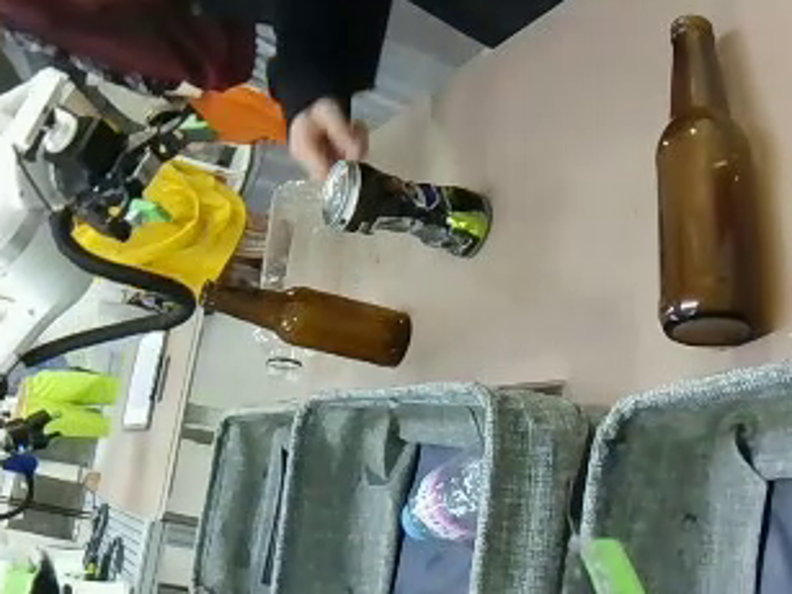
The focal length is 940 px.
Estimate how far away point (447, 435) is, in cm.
70.6
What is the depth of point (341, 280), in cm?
105.3
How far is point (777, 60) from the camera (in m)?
0.463
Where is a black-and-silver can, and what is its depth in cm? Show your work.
Position in the image: (365, 200)
Opposite edges: (323, 190), (489, 227)
Span in the image = sqrt((489 - 323)^2 + (227 - 190)^2) = 170 px
Physical span ≈ 13.8 cm
Distance = focal length * physical span / span in the image = 940 * 13.8 / 170 = 76.3 cm
